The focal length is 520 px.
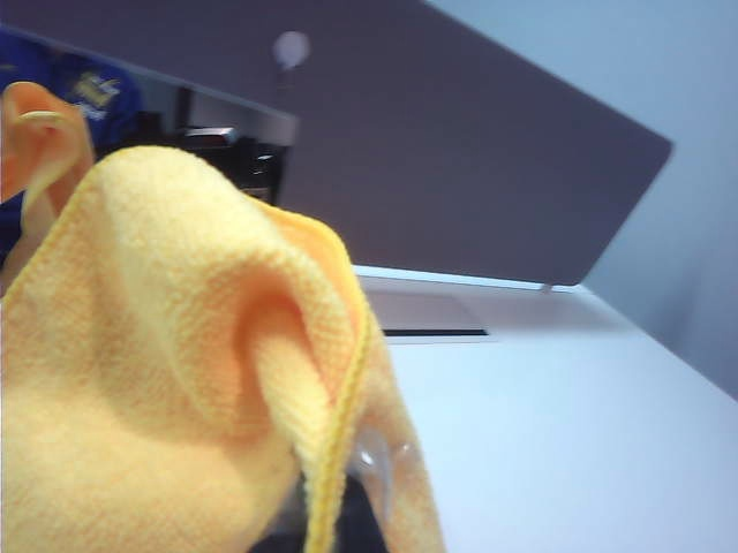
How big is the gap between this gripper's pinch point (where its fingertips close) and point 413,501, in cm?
2.8

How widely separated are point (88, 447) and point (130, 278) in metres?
0.040

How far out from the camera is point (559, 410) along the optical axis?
65.5cm

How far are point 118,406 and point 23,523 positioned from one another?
0.102 feet

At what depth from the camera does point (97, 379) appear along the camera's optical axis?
0.400ft

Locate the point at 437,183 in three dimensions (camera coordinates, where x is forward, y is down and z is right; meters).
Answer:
(0.703, -0.127, 0.079)

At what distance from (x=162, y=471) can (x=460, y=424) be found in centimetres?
46.1

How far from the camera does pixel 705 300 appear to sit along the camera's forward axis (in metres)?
1.050

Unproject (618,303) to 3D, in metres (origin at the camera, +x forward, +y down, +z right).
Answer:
(1.188, 0.058, 0.542)

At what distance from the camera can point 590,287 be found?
48.35 inches

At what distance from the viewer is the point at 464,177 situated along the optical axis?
72.3cm

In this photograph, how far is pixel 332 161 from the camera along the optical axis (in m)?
0.599

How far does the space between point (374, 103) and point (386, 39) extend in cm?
6.6

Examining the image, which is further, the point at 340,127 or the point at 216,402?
the point at 340,127

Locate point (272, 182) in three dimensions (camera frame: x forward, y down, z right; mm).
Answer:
(392, -71, -79)

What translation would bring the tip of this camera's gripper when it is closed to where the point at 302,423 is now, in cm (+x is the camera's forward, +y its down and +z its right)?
(0.2, -1.1, -0.5)

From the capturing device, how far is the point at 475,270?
2.868ft

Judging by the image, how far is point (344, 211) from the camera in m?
0.652

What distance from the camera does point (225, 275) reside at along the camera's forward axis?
109mm

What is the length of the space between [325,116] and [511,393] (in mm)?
392

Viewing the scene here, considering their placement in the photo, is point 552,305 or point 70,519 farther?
point 552,305

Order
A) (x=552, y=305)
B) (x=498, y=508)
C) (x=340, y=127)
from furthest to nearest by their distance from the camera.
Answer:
1. (x=552, y=305)
2. (x=340, y=127)
3. (x=498, y=508)

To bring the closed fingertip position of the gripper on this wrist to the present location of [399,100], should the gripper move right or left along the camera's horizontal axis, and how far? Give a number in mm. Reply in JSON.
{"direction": "right", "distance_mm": 33}

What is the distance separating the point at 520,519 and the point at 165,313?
0.441 meters

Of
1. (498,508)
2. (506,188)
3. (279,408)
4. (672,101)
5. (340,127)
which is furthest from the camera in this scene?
(672,101)

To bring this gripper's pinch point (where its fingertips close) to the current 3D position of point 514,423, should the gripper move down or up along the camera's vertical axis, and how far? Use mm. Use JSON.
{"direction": "down", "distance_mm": 126}
